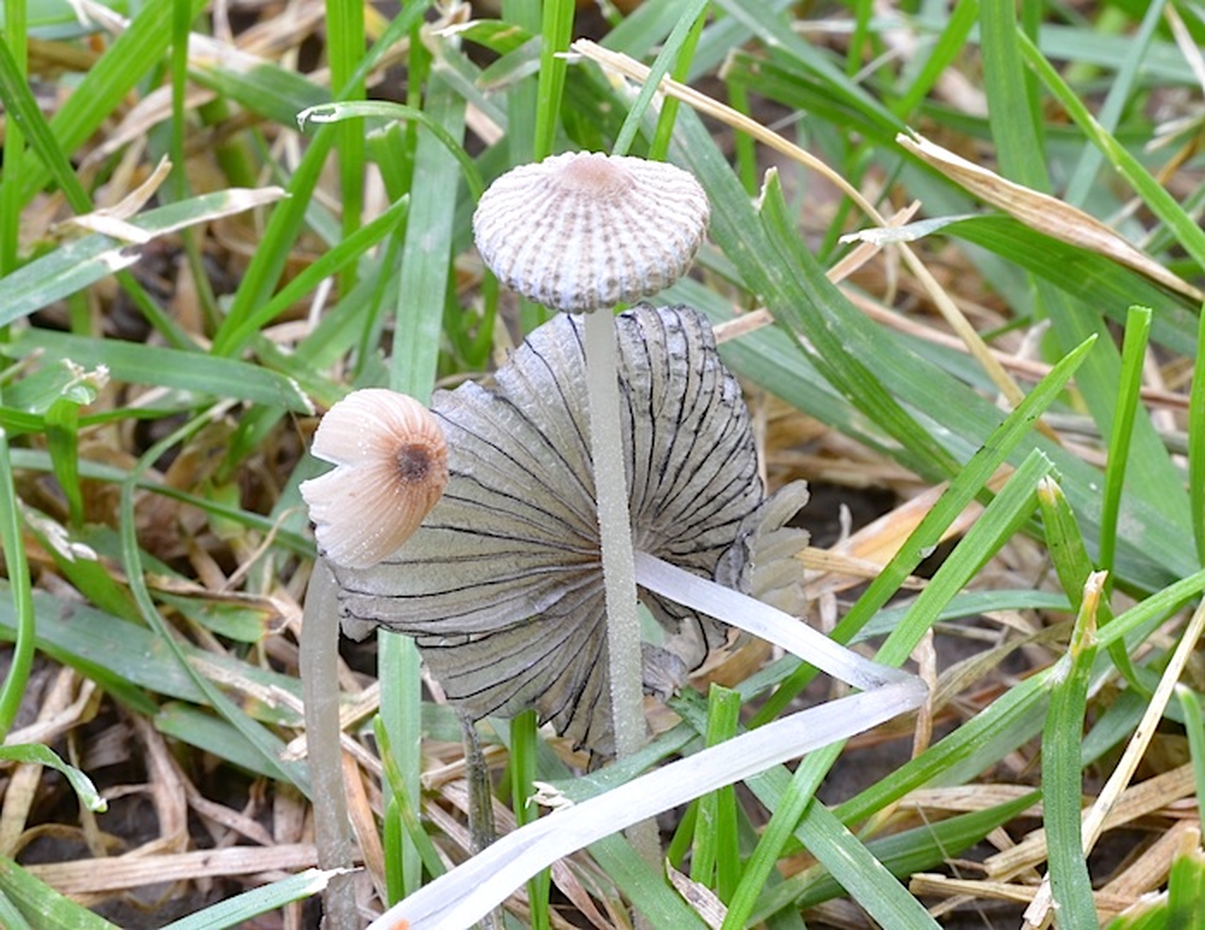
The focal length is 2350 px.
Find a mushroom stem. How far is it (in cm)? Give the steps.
Pixel: (615, 558)
Endpoints: (599, 310), (651, 863)
Apparent size = √((651 − 599)² + (863 − 310)²) = 555 px
Physical size ≈ 4.2 cm
Depth = focal length × physical size ÷ apparent size = 2350 × 4.2 ÷ 555 = 17.8 cm
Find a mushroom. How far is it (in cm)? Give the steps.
Pixel: (593, 271)
Endpoints: (577, 152), (634, 751)
Apparent size = √((634 − 577)² + (751 − 152)²) = 602 px
Physical size ≈ 4.2 cm
Depth = focal length × physical size ÷ apparent size = 2350 × 4.2 ÷ 602 = 16.4 cm
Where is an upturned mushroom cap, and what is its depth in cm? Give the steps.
Pixel: (544, 522)
Endpoints: (438, 681), (713, 340)
Apparent size = √((713 − 438)² + (681 − 340)²) = 438 px
Physical size ≈ 3.5 cm
Depth = focal length × physical size ÷ apparent size = 2350 × 3.5 ÷ 438 = 18.8 cm
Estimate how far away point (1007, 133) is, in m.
0.243
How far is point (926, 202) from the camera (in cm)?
28.8
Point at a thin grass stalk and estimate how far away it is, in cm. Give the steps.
Pixel: (419, 384)
Endpoints: (405, 887), (432, 74)
Apparent size = √((432 − 405)² + (887 − 74)²) = 813 px
Physical size ≈ 8.1 cm
Depth = focal length × physical size ÷ apparent size = 2350 × 8.1 ÷ 813 = 23.4 cm
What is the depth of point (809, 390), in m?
0.245
